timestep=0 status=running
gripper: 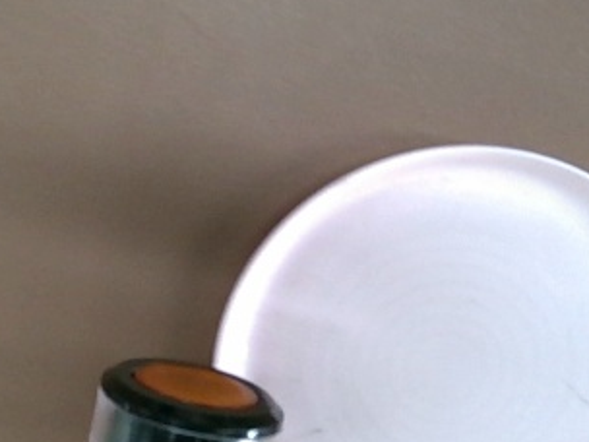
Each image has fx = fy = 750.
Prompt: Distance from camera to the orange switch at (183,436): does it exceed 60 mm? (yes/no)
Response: Yes.

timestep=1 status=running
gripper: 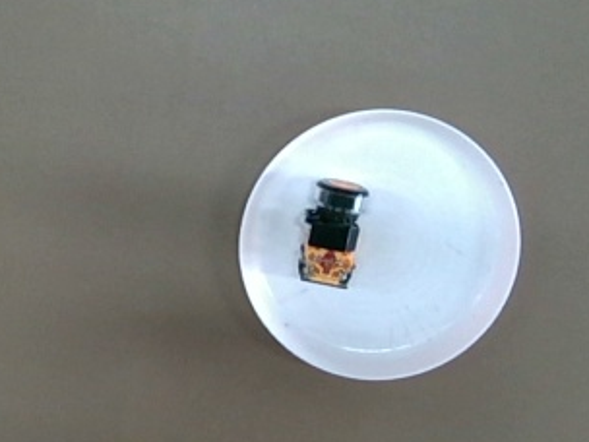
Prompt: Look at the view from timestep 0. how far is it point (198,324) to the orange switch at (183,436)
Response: 183 mm

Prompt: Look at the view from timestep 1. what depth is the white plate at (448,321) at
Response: Roughly 531 mm.

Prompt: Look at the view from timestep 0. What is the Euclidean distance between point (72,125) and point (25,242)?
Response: roughly 53 mm

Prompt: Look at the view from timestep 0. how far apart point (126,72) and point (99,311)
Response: Around 98 mm.

